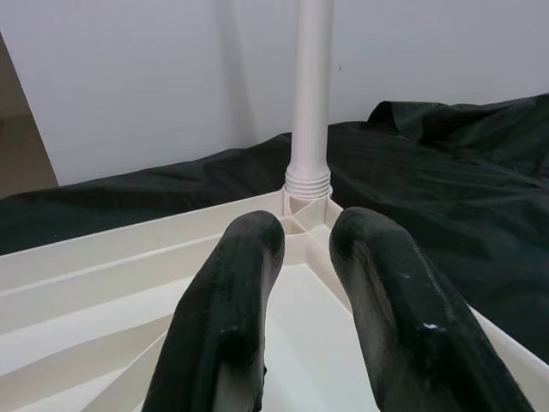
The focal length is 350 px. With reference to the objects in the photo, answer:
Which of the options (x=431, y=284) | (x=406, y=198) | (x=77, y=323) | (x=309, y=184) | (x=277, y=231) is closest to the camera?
(x=431, y=284)

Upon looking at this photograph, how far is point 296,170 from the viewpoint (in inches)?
14.15

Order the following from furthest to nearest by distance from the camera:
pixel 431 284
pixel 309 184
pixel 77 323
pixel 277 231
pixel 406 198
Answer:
1. pixel 406 198
2. pixel 309 184
3. pixel 77 323
4. pixel 277 231
5. pixel 431 284

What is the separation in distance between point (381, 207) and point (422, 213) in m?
0.049

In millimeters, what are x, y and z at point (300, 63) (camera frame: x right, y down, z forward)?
(20, -124, 316)

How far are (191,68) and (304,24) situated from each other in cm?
23.7

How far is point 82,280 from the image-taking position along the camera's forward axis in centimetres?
29.0

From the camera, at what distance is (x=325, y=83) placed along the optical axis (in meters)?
0.320

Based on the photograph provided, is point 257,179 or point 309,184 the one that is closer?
point 309,184

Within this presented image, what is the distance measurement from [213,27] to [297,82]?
221mm

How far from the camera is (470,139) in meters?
0.584

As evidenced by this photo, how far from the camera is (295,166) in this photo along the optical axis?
358mm

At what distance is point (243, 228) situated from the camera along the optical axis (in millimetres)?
87

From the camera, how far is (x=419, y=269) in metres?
0.064

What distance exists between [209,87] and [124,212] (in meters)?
0.211

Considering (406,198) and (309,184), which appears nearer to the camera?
(309,184)

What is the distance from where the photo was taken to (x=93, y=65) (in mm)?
436

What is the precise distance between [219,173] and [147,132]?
115 mm

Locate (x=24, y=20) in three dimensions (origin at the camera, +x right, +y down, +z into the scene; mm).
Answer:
(-283, -202, 391)

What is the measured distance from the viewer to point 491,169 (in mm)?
526

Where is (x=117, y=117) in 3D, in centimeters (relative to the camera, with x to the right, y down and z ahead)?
(-21.6, -11.4, 47.0)

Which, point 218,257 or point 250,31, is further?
point 250,31

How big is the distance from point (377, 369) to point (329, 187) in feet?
0.984
